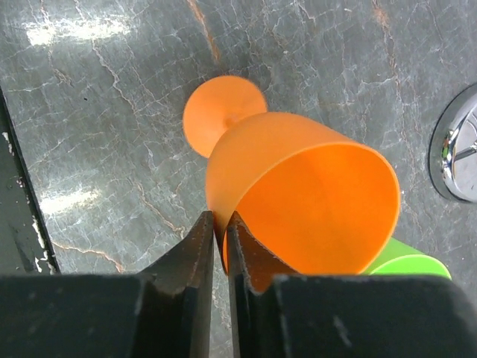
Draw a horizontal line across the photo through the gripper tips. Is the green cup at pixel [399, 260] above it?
No
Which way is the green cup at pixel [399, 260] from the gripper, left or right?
Right
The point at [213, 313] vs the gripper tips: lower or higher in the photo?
Lower
